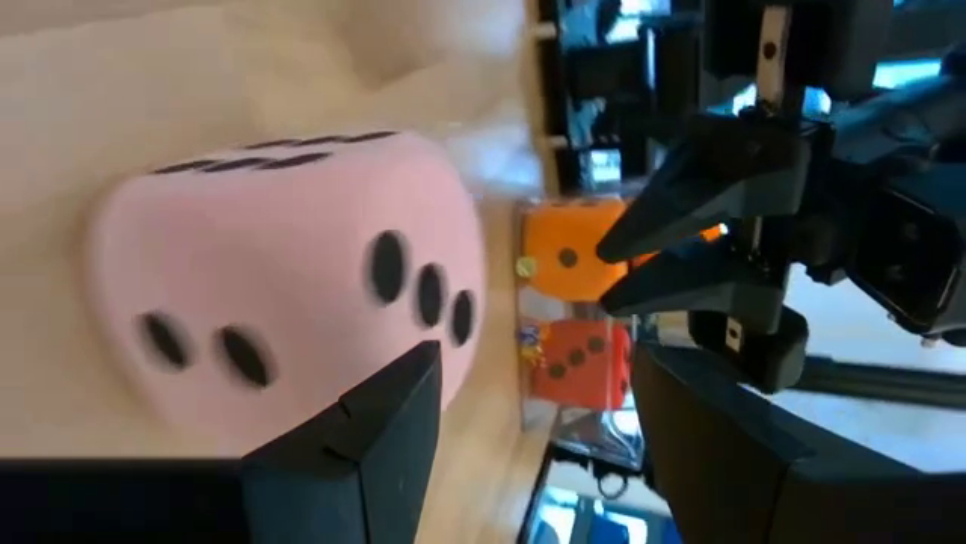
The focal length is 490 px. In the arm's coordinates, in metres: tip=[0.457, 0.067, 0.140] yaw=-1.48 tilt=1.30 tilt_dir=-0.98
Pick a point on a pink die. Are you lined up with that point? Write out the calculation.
Pink die: pixel (287, 256)
Where the gripper would land, going straight down: (158, 357)
Gap right in the image ≈ -0.025 m, after correcting for the viewing angle (in raw pixels, the point is right of the landing spot)
Gap up in the image ≈ 0.022 m
Image right, in the arm's axes = (cos(yaw), sin(yaw)) = (cos(-1.48), sin(-1.48)) = (0.091, -0.996)
Image up, in the arm's axes = (-sin(yaw), cos(yaw)) = (0.996, 0.091)
Move = gap right × image right + gap up × image up = -0.025 × (0.091, -0.996) + 0.022 × (0.996, 0.091) = (0.020, 0.027) m
New position = tip + move = (0.457, 0.067) + (0.020, 0.027) = (0.477, 0.094) m
Distance to move = √(0.020² + 0.027²) = 0.034 m
Lined up (within 0.02 m)? 0.034 ≥ 0.02, so no
